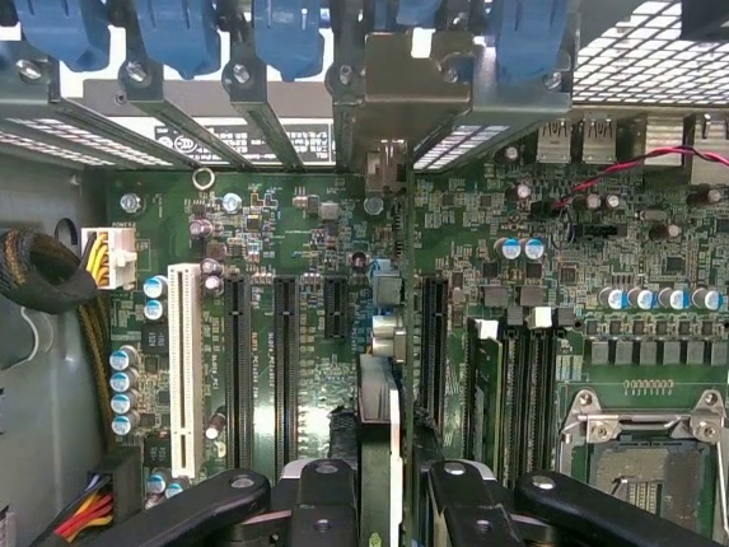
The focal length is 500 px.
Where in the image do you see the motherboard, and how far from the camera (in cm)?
(289, 330), 21.0 cm

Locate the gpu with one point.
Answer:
(379, 417)

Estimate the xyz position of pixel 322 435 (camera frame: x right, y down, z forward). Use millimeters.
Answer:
(-18, 69, 214)

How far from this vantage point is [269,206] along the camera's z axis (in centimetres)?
20.6

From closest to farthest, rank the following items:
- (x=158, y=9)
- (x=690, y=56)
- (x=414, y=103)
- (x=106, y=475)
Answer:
(x=158, y=9), (x=414, y=103), (x=690, y=56), (x=106, y=475)

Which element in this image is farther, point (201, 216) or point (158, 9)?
point (201, 216)

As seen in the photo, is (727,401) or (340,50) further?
(727,401)

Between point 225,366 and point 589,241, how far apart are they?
162mm

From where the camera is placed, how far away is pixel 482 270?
0.211 m

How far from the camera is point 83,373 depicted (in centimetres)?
19.8

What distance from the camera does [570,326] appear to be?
21.5cm

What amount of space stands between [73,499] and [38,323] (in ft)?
0.247

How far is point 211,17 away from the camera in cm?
8.6

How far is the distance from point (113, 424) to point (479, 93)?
0.190 m

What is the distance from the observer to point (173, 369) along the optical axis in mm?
200

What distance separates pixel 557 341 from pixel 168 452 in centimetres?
17.2

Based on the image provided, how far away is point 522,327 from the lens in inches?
8.16

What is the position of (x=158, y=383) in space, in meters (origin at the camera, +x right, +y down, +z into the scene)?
(-0.087, 0.046, 0.209)

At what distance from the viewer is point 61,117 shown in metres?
0.108
